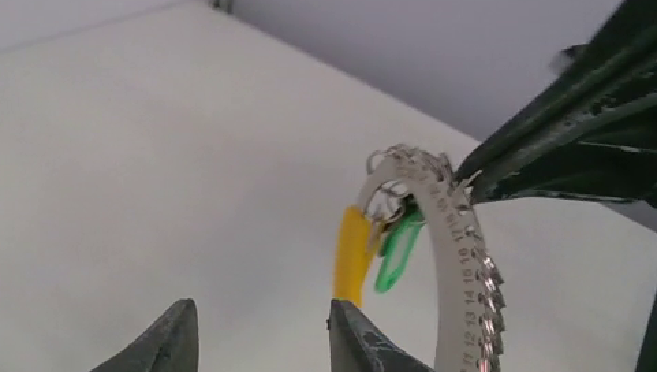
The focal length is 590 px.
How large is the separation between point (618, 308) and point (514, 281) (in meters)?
0.10

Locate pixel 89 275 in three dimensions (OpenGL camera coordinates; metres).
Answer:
(-0.180, -0.067, -0.425)

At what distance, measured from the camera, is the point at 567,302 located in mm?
547

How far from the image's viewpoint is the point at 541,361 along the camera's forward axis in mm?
478

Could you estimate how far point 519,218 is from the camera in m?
0.64

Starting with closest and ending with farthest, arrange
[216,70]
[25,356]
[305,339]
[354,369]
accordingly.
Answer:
[354,369] → [25,356] → [305,339] → [216,70]

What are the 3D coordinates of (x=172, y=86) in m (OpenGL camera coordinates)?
(-0.180, 0.113, -0.677)

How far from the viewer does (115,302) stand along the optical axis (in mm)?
410

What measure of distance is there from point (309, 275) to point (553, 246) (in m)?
0.27

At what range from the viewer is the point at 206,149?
0.60 metres

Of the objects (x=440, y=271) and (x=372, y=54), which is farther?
(x=372, y=54)

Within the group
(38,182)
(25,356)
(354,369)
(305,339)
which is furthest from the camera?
(38,182)

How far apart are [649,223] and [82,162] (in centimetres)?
65.4

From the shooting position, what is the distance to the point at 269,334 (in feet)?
1.39

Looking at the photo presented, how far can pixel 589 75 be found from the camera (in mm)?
201

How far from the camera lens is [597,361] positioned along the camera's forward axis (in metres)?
0.50

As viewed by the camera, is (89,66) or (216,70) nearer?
(89,66)

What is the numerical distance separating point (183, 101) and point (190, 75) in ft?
0.21

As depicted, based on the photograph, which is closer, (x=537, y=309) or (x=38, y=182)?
(x=38, y=182)

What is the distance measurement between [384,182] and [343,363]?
0.438 ft

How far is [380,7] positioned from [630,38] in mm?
648

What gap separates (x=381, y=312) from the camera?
0.47 metres

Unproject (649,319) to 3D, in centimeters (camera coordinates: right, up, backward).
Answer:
(29.6, -12.5, -56.3)
